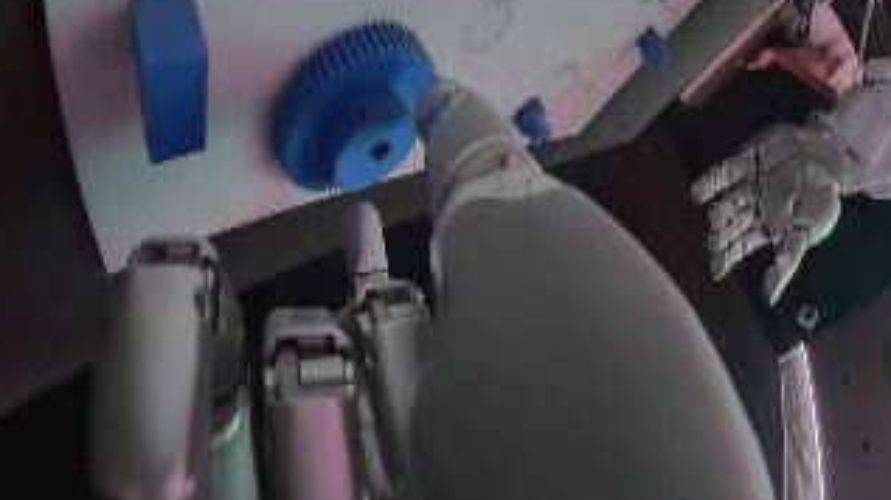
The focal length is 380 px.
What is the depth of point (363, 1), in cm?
10.1
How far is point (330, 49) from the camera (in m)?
0.10
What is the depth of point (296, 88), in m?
0.11
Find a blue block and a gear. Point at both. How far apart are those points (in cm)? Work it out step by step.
Blue block: pixel (161, 60), depth ≈ 5.0 cm
Gear: pixel (352, 105), depth ≈ 11.5 cm
Offset across the image ≈ 2.2 cm
Depth offset = 11.5 - 5.0 = 6.5 cm
Straight-line distance = √(offset across the image² + depth offset²) = √(2.2² + 6.5²) = 6.9 cm
